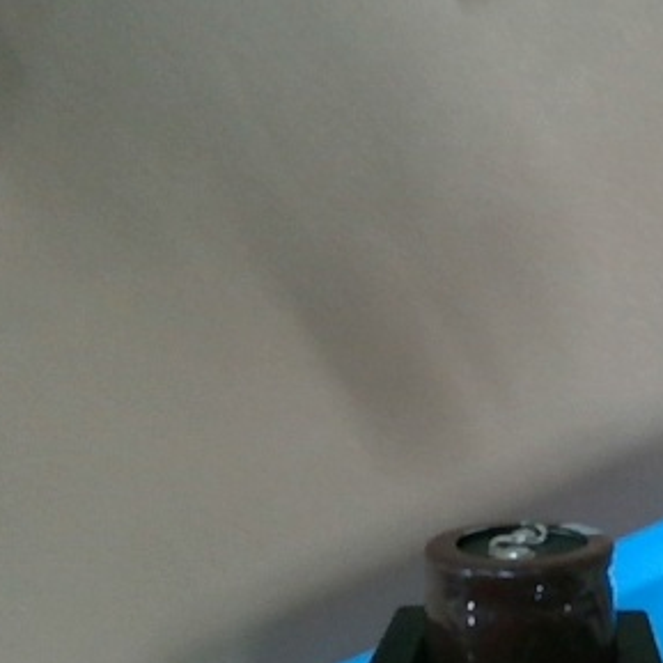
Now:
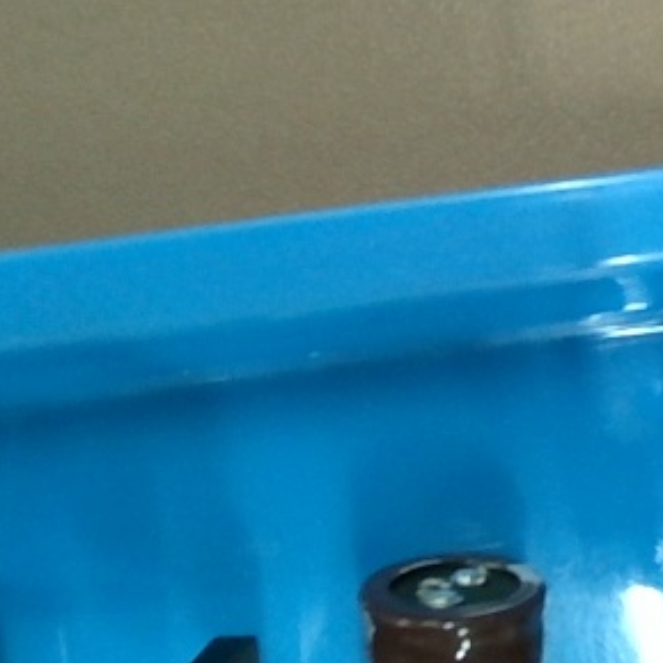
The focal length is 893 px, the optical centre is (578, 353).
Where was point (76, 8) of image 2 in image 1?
[458, 431]
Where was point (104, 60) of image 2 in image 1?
[480, 453]
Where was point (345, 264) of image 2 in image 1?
out of view
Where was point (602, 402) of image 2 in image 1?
out of view
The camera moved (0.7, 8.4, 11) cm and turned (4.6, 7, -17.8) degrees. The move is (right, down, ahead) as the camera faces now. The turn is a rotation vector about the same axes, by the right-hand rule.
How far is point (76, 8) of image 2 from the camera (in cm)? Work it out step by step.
Same point in image 1: (458, 431)
Lens distortion: small
With the camera's turn undone = (458, 431) rotated by (-4.6, -7, 17.8) degrees = (314, 447)
Shift in y = 447 - 8 = 439 px
Pixels from centre = 447 - 353 = 94 px
Depth = (focal length * move down - pixels from centre * move ahead) / shift = (893 * 8.4 - 94 * 11) / 439 = (7501.2 - 1034) / 439 = 6467.2 / 439 = 14.7 cm
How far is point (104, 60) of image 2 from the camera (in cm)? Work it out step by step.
Same point in image 1: (480, 453)
Lens distortion: small
With the camera's turn undone = (480, 453) rotated by (-4.6, -7, 17.8) degrees = (329, 475)
Shift in y = 475 - 60 = 415 px
Pixels from centre = 475 - 353 = 122 px
Depth = (focal length * move down - pixels from centre * move ahead) / shift = (893 * 8.4 - 122 * 11) / 415 = (7501.2 - 1342) / 415 = 6159.2 / 415 = 14.8 cm
